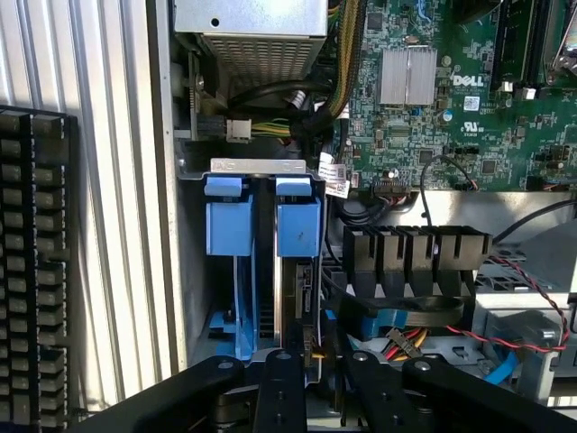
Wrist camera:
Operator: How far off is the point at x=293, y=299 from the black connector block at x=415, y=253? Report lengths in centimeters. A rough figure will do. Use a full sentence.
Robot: The actual distance between the black connector block at x=415, y=253 and the point at x=293, y=299 is close to 10 cm.
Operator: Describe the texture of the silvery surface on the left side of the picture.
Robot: It is ridged, with long raised strips running roughly up and down the image.
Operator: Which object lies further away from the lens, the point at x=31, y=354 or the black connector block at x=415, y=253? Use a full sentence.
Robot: Depth comparison of the point at x=31, y=354 and the black connector block at x=415, y=253: the farther is the point at x=31, y=354.
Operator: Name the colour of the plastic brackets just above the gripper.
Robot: Blue
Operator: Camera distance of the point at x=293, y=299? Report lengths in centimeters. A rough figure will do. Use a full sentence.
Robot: The depth of the point at x=293, y=299 is 19 cm.
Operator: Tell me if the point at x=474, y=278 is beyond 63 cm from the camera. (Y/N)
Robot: N
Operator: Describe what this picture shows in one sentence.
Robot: A black gripper reaches into an open Dell desktop computer, with its circuit board, cables, metal power supply box and blue plastic brackets in view.
